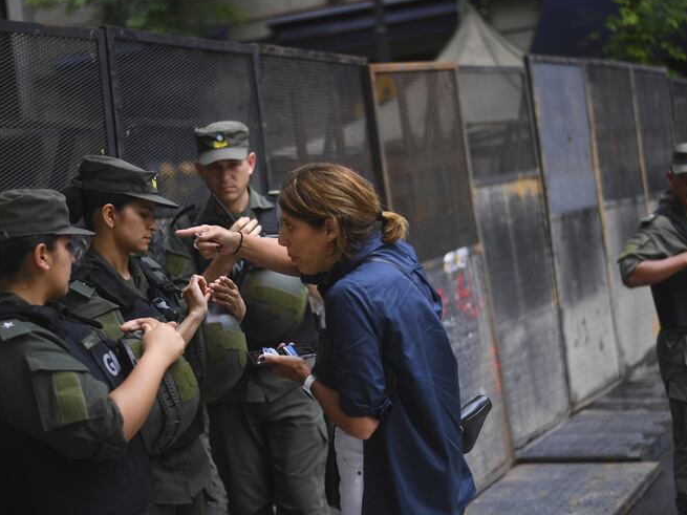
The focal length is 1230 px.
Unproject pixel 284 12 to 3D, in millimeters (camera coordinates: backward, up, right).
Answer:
(-23069, 4587, -1098)

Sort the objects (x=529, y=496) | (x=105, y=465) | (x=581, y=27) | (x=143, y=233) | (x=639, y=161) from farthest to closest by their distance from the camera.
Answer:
(x=581, y=27) → (x=639, y=161) → (x=529, y=496) → (x=143, y=233) → (x=105, y=465)

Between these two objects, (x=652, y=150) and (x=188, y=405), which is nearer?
(x=188, y=405)

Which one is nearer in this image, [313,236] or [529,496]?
[313,236]

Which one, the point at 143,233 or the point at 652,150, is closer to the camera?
the point at 143,233

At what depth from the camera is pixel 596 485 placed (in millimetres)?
7323

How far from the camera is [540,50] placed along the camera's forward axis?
1860 centimetres

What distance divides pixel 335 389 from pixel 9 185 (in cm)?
163

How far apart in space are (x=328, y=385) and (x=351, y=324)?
0.84 ft

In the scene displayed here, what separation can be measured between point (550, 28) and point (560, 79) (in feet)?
29.1

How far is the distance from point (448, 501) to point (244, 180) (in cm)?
196

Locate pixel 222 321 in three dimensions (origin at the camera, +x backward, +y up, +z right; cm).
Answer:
(-419, -22, -41)

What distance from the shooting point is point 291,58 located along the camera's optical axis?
6.34m

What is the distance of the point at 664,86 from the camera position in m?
13.0

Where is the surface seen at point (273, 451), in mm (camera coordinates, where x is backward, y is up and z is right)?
(-5137, -810, -293)

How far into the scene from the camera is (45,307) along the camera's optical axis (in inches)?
129

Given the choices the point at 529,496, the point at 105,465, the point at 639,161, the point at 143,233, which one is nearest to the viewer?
the point at 105,465

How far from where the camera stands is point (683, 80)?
1375 cm

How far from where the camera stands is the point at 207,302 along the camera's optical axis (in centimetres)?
395

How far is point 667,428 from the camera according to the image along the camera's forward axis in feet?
28.3

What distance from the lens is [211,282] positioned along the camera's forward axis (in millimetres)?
4455

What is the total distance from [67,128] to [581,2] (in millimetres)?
14598

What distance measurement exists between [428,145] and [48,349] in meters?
4.86
